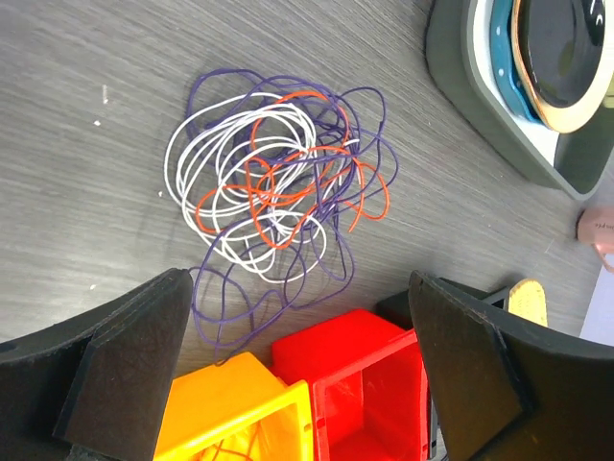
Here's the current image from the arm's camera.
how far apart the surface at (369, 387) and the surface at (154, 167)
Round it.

29cm.

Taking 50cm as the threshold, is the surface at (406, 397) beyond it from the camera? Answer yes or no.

No.

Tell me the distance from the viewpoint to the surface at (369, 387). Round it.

38cm.

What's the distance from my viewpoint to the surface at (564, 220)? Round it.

60cm.

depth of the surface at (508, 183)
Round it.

49cm.

